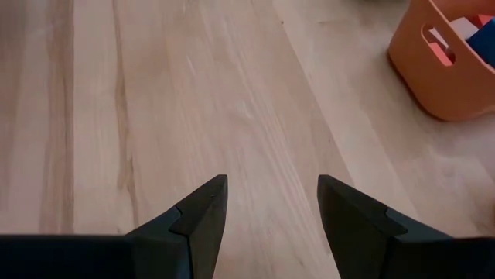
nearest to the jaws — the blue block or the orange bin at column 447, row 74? the orange bin
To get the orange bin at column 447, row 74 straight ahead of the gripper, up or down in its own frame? up
